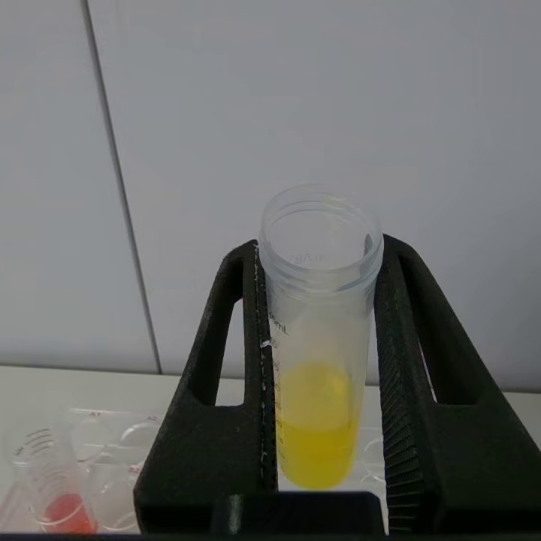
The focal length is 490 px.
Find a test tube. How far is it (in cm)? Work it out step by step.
Location: (37, 444)
Edge pixels: (17, 487), (78, 468)
Span in the image = √((78 − 17)² + (487 − 468)²) = 64 px
Real span ≈ 3.4 cm
Distance = focal length × real span ÷ span in the image = 490 × 3.4 ÷ 64 = 26.0 cm
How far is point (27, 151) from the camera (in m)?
0.327
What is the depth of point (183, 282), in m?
0.386
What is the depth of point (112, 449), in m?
0.364
